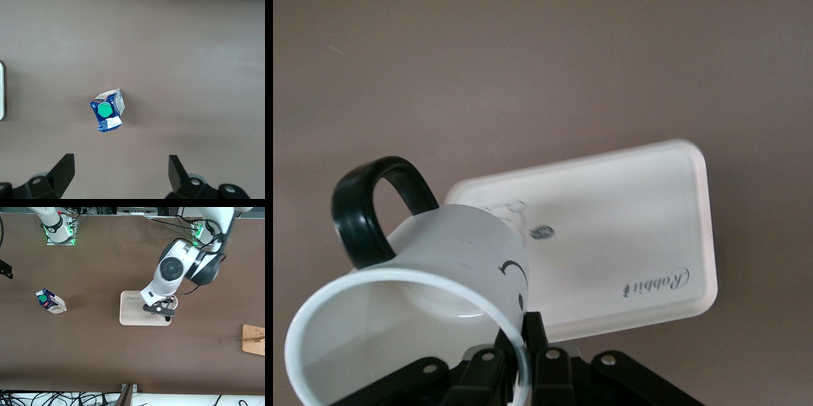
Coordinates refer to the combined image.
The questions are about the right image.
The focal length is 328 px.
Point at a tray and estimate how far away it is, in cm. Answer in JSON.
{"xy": [628, 227], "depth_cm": 39.9}
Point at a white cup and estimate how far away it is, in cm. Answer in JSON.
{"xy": [446, 254], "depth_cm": 12.6}
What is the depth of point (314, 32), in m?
0.36
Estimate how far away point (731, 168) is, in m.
0.39
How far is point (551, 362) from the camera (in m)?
0.11
